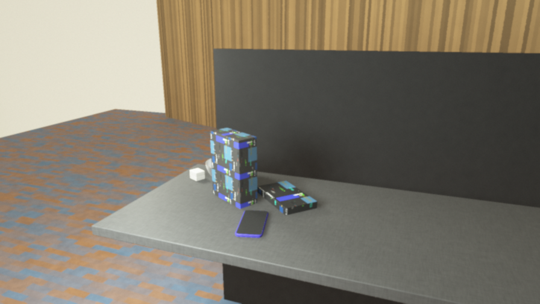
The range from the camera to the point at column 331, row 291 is 1.78 metres.
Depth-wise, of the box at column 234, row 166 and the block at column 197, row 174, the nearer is the box.
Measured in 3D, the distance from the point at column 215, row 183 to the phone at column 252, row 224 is 0.26 metres.
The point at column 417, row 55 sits 1.39 metres from the camera.
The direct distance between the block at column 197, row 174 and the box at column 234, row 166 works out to 0.29 metres.
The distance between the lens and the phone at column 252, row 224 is 1.09 metres.
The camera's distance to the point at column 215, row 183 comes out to 1.29 metres.
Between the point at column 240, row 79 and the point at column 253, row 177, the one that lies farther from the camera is the point at column 240, row 79.
